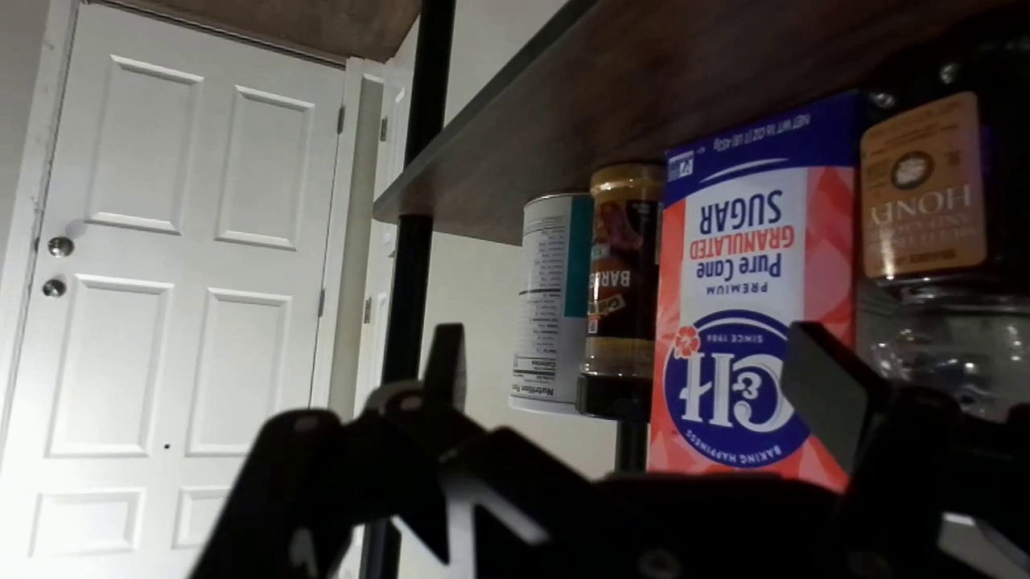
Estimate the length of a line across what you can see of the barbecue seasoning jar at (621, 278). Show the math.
Physical size: about 13.3 cm
Endpoints: (613, 417), (629, 164)
Size in the image = sqrt((629 - 613)^2 + (417 - 164)^2) = 254 px
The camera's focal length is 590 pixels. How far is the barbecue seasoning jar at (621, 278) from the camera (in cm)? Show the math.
Depth = focal length * physical size / size in the image = 590 * 13.3 / 254 = 30.9 cm
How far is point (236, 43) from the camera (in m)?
2.251
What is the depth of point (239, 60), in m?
2.246
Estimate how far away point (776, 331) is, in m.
0.225
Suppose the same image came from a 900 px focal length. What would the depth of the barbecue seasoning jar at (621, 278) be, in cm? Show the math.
Depth = focal length * physical size / size in the image = 900 * 13.3 / 254 = 47.1 cm
